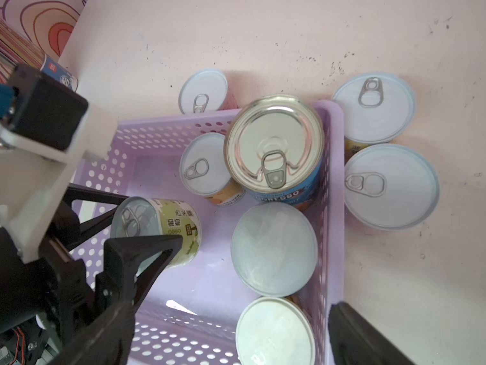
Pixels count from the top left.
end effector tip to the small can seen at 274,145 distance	13.6 centimetres.
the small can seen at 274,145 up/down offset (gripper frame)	Up 3.7 centimetres.
